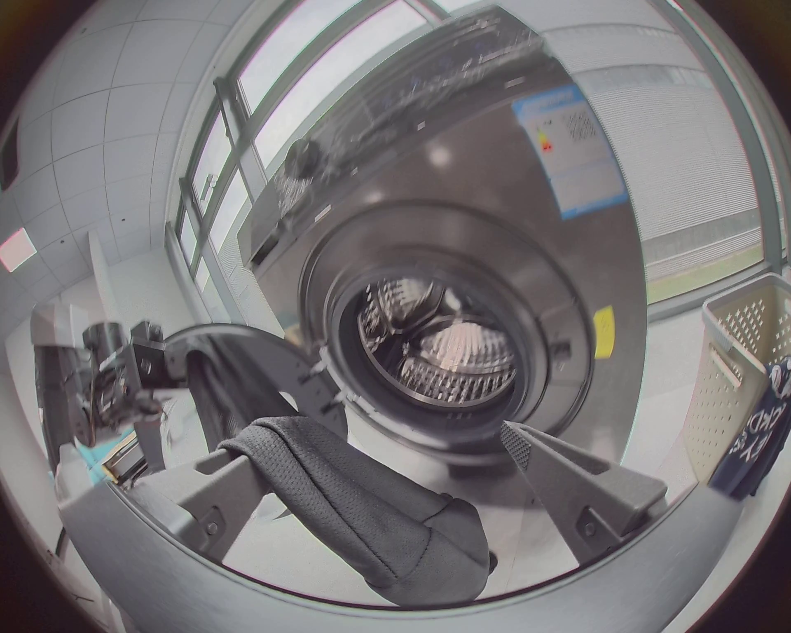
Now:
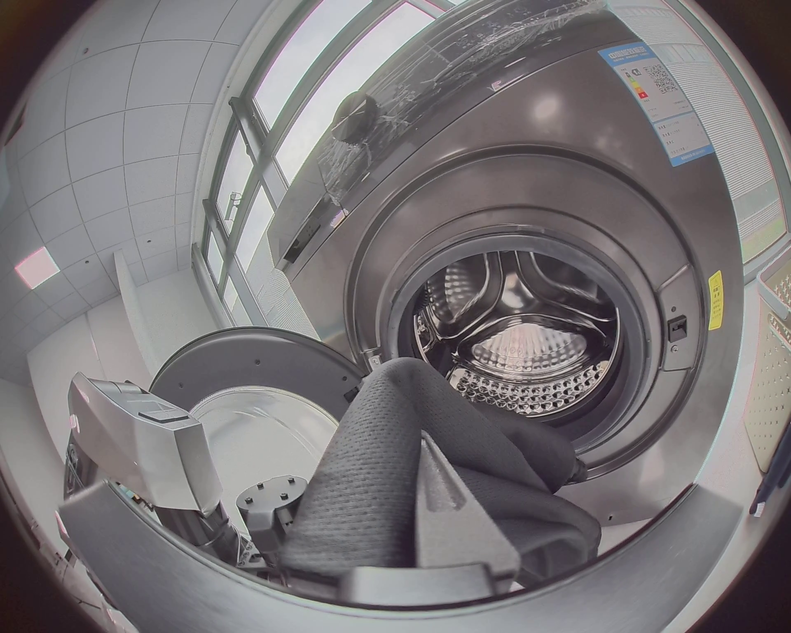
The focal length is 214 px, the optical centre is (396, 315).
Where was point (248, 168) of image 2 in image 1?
[226, 151]
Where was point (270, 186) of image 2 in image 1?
[246, 172]
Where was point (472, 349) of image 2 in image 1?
[421, 342]
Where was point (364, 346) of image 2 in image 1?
[316, 338]
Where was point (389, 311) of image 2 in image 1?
[331, 315]
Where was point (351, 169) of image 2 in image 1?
[298, 204]
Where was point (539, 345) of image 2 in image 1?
[477, 344]
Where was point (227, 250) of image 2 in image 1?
[201, 230]
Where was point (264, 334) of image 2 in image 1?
[234, 329]
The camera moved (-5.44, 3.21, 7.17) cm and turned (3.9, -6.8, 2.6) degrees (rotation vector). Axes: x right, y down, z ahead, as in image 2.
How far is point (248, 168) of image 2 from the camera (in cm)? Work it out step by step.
Match in image 1: (226, 151)
Lens distortion: too large to triangulate
Estimated depth ≈ 143.1 cm
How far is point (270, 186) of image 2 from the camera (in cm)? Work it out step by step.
Match in image 1: (246, 172)
Lens distortion: too large to triangulate
Estimated depth ≈ 127.8 cm
